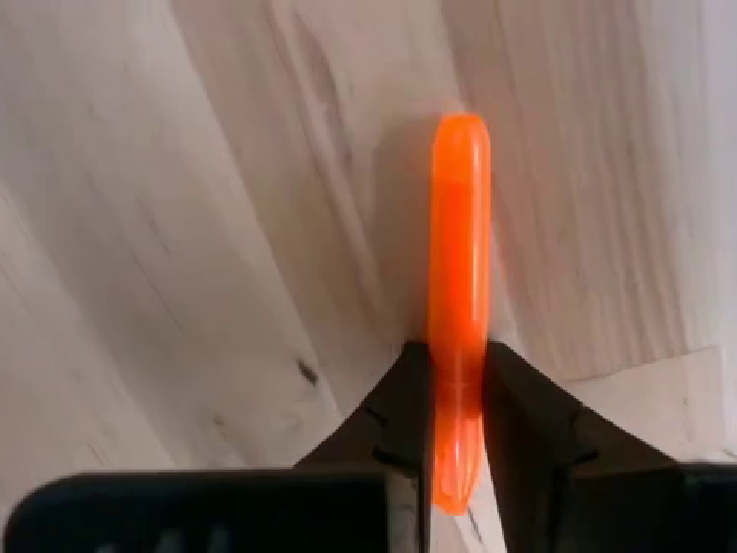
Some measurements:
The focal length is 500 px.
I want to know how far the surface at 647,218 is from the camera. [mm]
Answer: 98 mm.
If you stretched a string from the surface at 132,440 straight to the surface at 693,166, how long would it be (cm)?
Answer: 14.1 cm or so.
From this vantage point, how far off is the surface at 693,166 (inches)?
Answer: Somewhere near 3.7 in.
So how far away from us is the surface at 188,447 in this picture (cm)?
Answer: 12.6 cm.
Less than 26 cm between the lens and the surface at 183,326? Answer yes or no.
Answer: yes
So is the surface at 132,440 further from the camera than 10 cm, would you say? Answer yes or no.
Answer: yes
